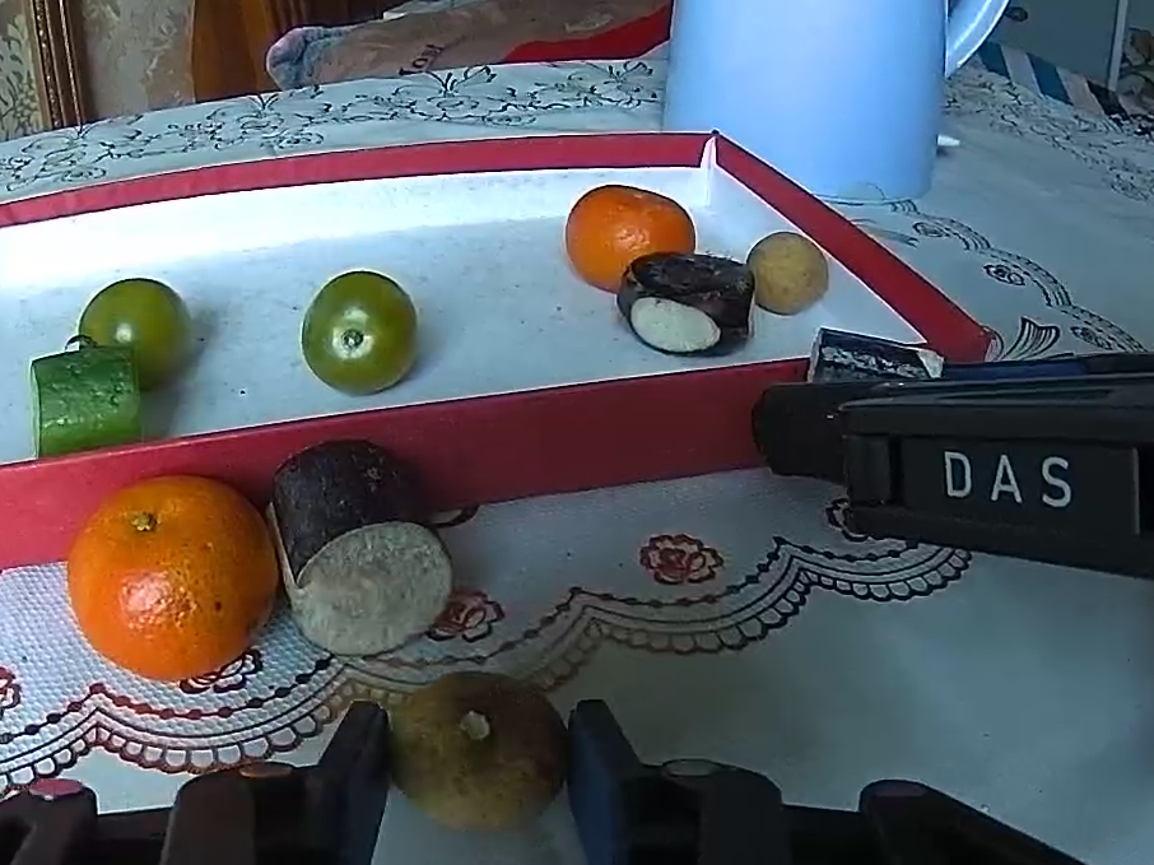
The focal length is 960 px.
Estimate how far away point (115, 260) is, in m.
0.35
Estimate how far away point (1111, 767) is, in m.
0.16
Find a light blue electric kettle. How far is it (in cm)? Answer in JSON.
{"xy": [815, 36], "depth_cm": 38.7}
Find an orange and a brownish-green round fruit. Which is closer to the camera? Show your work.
Orange: pixel (171, 564), depth ≈ 17.5 cm
Brownish-green round fruit: pixel (475, 749), depth ≈ 14.1 cm
Depths: 14.1 < 17.5
Closer to the camera: brownish-green round fruit
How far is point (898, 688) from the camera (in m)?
0.18
